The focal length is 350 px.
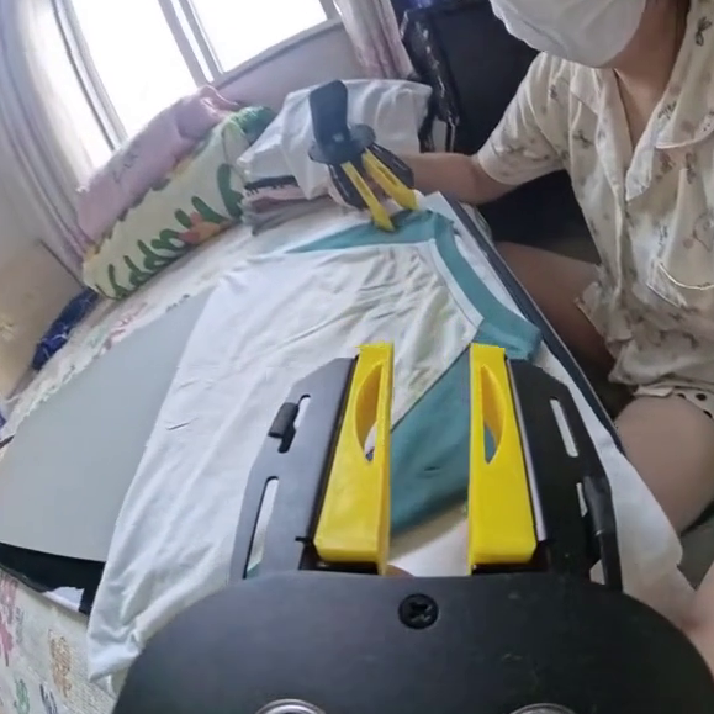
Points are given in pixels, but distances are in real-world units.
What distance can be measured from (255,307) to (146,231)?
1.14 m

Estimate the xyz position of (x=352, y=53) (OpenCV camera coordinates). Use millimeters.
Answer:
(-108, -1483, 1322)

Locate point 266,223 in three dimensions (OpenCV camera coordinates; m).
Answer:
(-0.262, -0.364, 0.921)

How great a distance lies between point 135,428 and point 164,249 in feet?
3.74

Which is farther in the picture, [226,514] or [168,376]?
[168,376]

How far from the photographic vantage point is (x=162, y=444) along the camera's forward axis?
0.37 m

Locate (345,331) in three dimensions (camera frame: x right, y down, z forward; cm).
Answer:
(-1.2, -2.7, 35.9)

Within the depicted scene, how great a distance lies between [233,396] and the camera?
36.8 cm

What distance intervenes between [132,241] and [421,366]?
1.53 metres

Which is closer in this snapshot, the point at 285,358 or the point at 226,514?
the point at 226,514

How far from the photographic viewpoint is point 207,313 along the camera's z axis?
1.914ft

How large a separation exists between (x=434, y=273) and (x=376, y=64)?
151.6cm

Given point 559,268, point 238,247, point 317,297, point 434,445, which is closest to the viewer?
point 434,445

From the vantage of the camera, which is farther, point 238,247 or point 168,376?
point 238,247

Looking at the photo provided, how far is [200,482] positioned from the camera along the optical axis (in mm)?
300

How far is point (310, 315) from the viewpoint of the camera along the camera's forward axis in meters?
0.41

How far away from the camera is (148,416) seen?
435 millimetres

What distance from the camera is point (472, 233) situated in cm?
38.5

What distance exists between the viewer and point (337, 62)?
136.1 cm

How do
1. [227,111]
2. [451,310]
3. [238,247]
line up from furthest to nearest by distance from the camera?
[227,111]
[238,247]
[451,310]

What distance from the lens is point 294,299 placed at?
467mm

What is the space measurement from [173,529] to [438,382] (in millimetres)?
267

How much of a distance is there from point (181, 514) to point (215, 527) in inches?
2.02
